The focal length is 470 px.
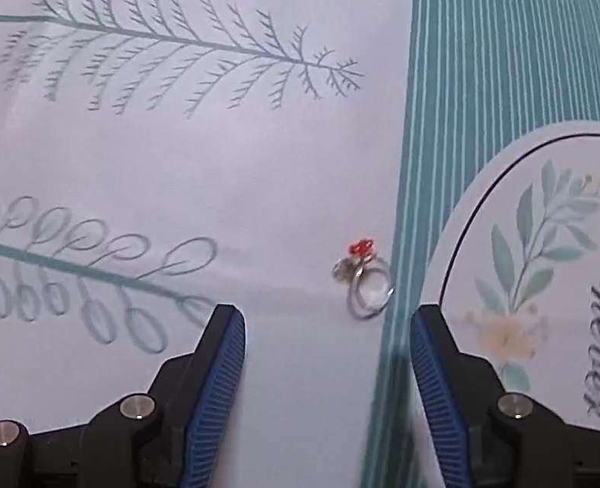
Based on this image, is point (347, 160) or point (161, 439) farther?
point (347, 160)

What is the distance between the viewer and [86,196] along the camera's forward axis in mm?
136

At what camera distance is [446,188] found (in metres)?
0.157

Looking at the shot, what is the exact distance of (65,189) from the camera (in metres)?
0.135

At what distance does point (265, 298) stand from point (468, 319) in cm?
6.7

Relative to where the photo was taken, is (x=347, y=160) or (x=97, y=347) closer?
(x=97, y=347)

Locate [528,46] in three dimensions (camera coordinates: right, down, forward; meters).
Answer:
(0.101, -0.086, 0.179)

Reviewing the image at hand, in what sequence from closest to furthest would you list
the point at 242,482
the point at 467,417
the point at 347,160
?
the point at 467,417
the point at 242,482
the point at 347,160

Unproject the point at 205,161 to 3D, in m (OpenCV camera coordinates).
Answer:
(-0.030, -0.025, 0.145)

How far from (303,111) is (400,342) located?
82 mm

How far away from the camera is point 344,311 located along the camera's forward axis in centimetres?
14.4

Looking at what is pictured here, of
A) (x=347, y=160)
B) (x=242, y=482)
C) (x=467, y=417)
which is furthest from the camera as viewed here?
(x=347, y=160)

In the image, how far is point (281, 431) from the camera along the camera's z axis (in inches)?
5.25

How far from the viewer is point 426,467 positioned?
0.138 m

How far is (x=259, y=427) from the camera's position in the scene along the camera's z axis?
133 millimetres

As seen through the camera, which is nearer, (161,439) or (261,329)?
(161,439)

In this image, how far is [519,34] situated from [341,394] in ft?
0.551

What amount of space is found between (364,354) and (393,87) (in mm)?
94

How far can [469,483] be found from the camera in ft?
0.221

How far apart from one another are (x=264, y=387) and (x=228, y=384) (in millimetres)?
26

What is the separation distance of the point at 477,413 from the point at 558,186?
4.91 inches

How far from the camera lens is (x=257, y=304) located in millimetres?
139

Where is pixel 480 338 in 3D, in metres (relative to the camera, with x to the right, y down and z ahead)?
(0.060, 0.033, 0.149)
